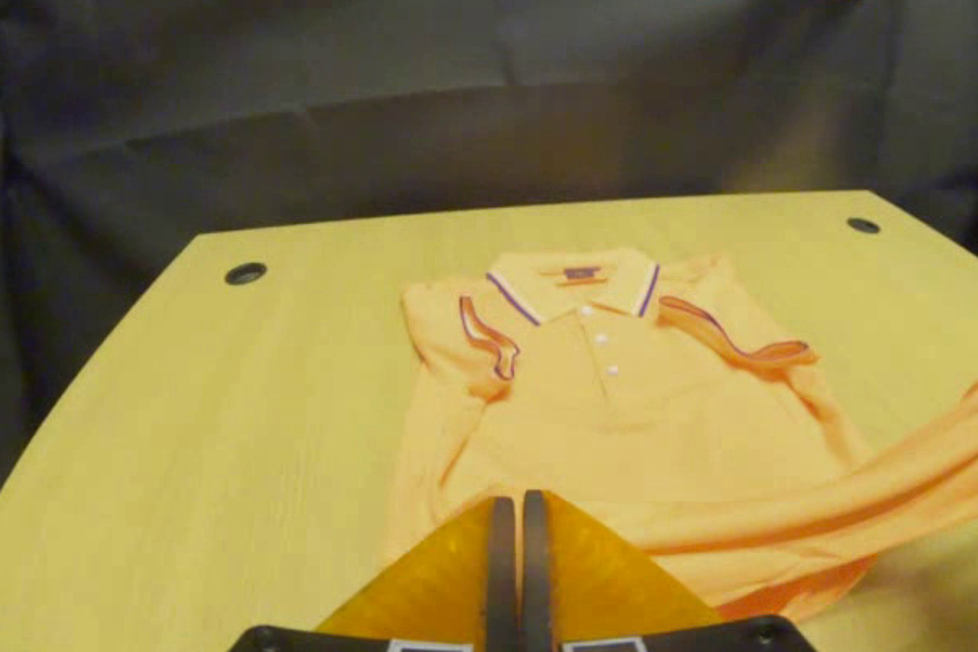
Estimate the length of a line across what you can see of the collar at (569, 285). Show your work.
Physical size ≈ 16.8 cm
Edge pixels: (499, 289), (656, 282)
Size in the image = √((656 − 499)² + (289 − 282)²) = 157 px
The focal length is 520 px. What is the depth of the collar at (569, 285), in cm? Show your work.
Depth = focal length × physical size ÷ size in the image = 520 × 16.8 ÷ 157 = 55.6 cm
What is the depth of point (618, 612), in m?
0.08
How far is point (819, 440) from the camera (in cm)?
32.1
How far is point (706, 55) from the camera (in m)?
0.69
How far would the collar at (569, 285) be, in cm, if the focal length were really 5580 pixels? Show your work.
Depth = focal length × physical size ÷ size in the image = 5580 × 16.8 ÷ 157 = 597.1 cm
